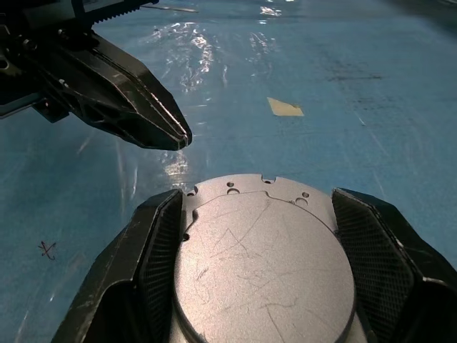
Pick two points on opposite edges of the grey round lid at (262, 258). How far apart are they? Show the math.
Actual size ≈ 4.9 cm
Edges: (177, 259), (346, 258)
Size in pixels = √((346 - 177)² + (259 - 258)²) = 169 px
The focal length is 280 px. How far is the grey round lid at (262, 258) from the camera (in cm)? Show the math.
Distance = focal length · actual size / size in pixels = 280 · 4.9 / 169 = 8.1 cm
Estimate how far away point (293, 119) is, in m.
0.223
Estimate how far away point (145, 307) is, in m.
0.064
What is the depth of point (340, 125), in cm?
21.9
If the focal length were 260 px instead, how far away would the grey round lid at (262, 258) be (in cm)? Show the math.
Distance = focal length · actual size / size in pixels = 260 · 4.9 / 169 = 7.5 cm
